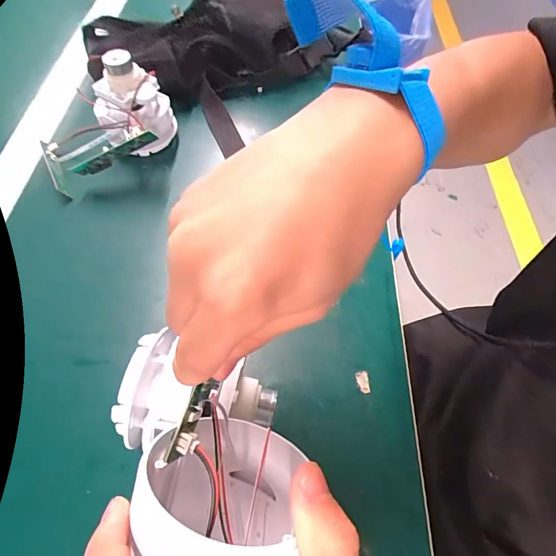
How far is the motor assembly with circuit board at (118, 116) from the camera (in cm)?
33.5
